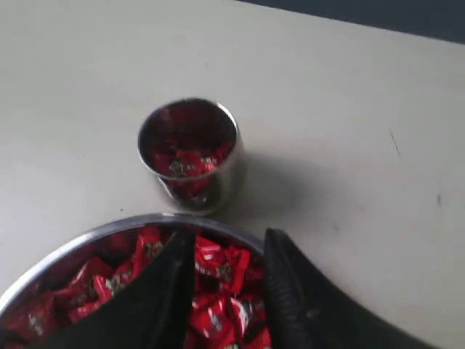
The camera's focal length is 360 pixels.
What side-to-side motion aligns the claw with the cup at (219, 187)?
0.6 cm left
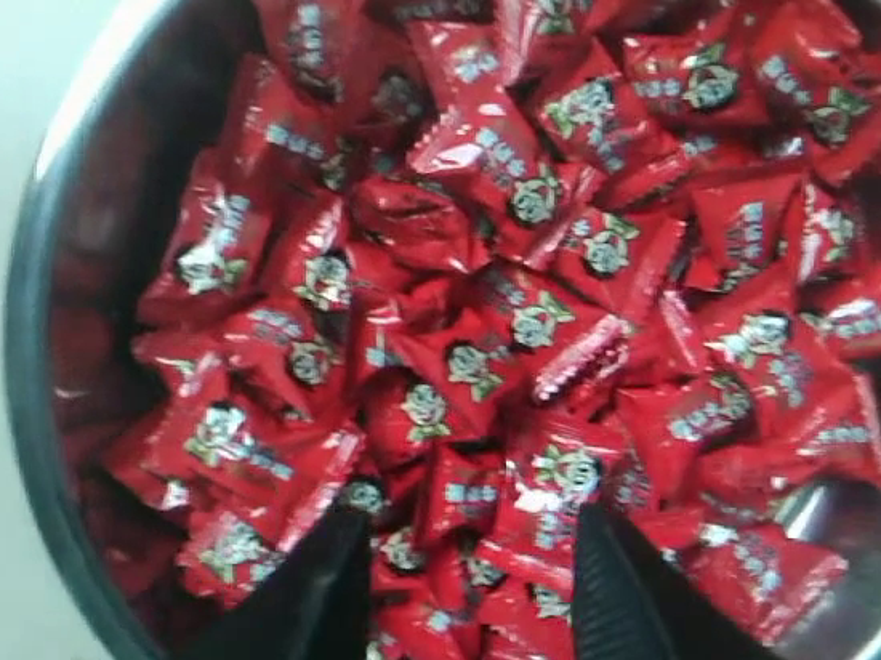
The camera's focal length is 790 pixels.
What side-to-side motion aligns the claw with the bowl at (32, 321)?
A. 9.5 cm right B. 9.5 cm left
B. 9.5 cm left
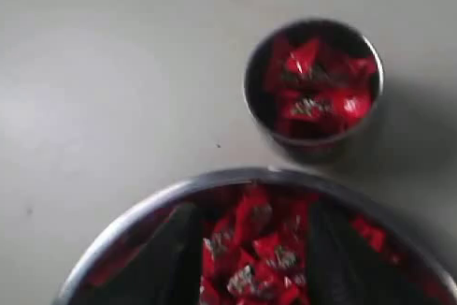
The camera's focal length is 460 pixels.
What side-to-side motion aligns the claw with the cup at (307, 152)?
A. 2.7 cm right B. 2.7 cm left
A. 2.7 cm right
